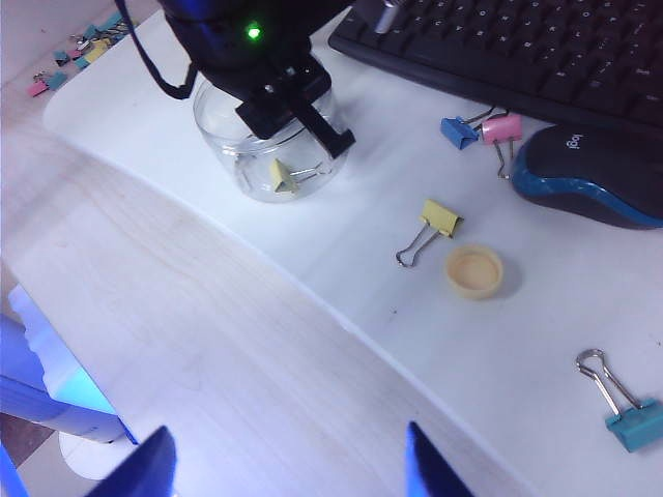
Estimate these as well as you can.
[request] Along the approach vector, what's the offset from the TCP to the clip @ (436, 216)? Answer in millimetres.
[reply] The clip @ (436, 216) is 214mm ahead.
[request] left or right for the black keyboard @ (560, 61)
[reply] Confirmed: right.
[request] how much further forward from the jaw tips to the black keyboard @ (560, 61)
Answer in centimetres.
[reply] 29.2cm from the fingertips.
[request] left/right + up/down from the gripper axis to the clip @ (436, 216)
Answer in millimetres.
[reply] Move the gripper 70mm to the right and 63mm down.
